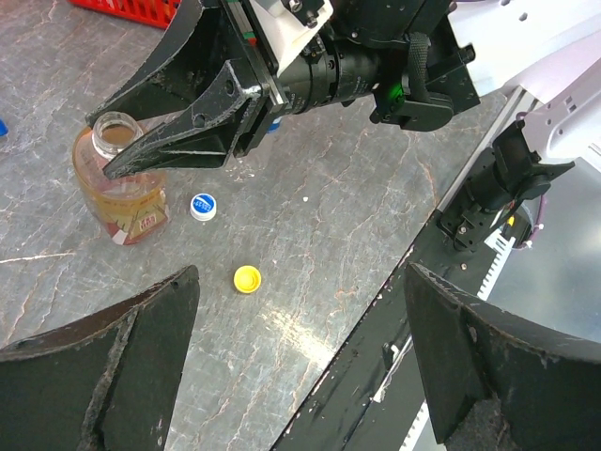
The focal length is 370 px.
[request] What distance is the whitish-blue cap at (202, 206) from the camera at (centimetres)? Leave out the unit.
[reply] 43.3
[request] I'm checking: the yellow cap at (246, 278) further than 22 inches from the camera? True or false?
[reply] False.
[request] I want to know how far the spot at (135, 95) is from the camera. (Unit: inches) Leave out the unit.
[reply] 9.1
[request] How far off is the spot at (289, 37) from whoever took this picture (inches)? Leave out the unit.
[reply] 7.3
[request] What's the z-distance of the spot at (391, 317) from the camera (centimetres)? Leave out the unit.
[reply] 46.1
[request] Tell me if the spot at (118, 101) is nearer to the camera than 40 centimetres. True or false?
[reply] True.
